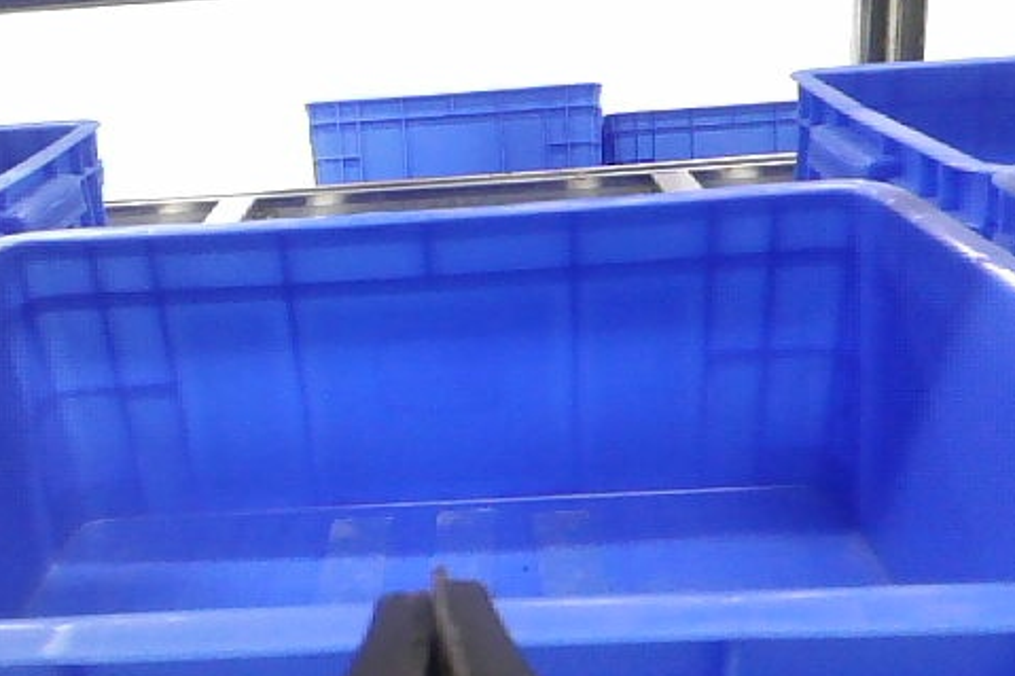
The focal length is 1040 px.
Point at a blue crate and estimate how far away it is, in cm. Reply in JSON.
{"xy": [535, 128], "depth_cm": 151.1}
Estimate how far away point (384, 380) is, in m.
0.525
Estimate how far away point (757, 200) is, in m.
0.486
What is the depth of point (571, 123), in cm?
150.7
